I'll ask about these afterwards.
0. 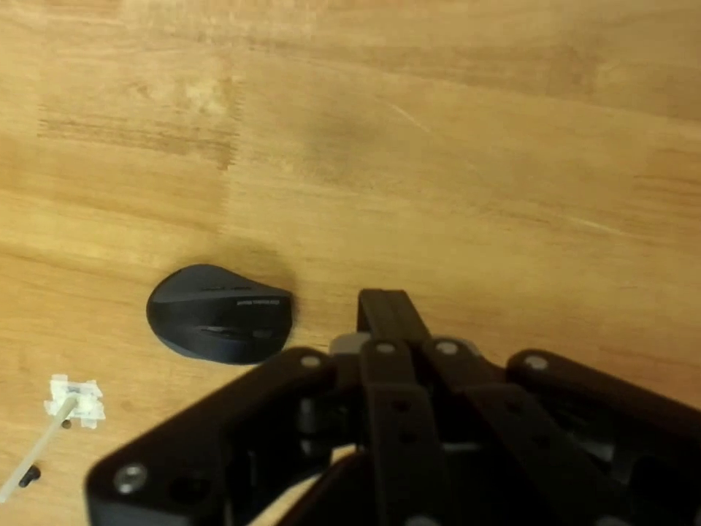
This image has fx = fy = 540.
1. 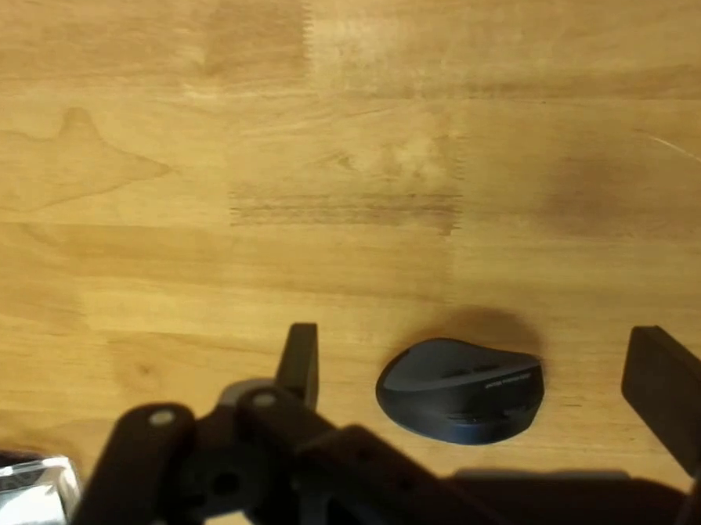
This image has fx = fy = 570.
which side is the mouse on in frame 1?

right

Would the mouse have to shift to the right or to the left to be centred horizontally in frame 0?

right

